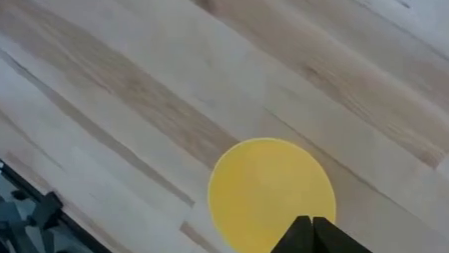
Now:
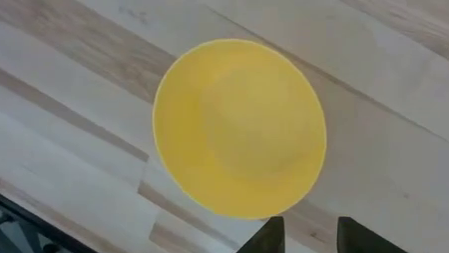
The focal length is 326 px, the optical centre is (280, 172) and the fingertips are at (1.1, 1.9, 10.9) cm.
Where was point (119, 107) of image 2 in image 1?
[178, 162]
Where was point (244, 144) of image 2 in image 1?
[274, 207]
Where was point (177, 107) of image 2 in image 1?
[228, 175]
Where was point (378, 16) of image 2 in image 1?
[381, 129]
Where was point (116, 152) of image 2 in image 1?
[168, 196]
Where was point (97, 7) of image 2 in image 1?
[176, 90]
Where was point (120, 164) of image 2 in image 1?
[170, 205]
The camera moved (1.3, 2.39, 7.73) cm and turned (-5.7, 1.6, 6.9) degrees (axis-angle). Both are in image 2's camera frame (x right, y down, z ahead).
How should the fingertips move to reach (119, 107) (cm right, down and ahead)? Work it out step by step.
Same point in image 1: (178, 162)
Lens distortion: small
Without the rotation = (178, 162) rotated by (5.7, -1.6, -6.9) degrees = (165, 142)
Parallax in x = 165 - 119 = 46 px
Pixels from centre = 165 - 280 = -115 px
Depth = (focal length * move right - pixels from centre * move ahead) / parallax = (326 * 1.3 - (-115) * 7.73) / 46 = (423.8 - (-888.95)) / 46 = 1312.75 / 46 = 28.5 cm
Right of the camera = (x - centre x) * depth / focal length = (119 - 280) * 28.5 / 326 = -14.1 cm
Down from the camera = (y - centre y) * depth / focal length = (107 - 172) * 28.5 / 326 = -5.7 cm
Offset = (right, down, depth) - fingertips = (-14.1, -5.7, 28.5) - (1.1, 1.9, 10.9) = (-15.2, -7.6, 17.6) cm
Between the fingers? no
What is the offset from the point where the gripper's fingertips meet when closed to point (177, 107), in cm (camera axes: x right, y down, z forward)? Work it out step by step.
Same point in image 1: (228, 175)
Lens distortion: small
Without the rotation = (228, 175) rotated by (5.7, -1.6, -6.9) degrees = (217, 149)
Parallax in y = 149 - 107 = 42 px
Pixels from centre = 149 - 172 = -23 px
Depth = (focal length * move down - pixels from centre * move ahead) / parallax = (326 * 2.39 - (-23) * 7.73) / 42 = (779.14 - (-177.79)) / 42 = 956.93 / 42 = 22.8 cm
Right of the camera = (x - centre x) * depth / focal length = (177 - 280) * 22.8 / 326 = -7.2 cm
Down from the camera = (y - centre y) * depth / focal length = (107 - 172) * 22.8 / 326 = -4.5 cm
Offset = (right, down, depth) - fingertips = (-7.2, -4.5, 22.8) - (1.1, 1.9, 10.9) = (-8.3, -6.4, 11.9) cm
Between the fingers? no
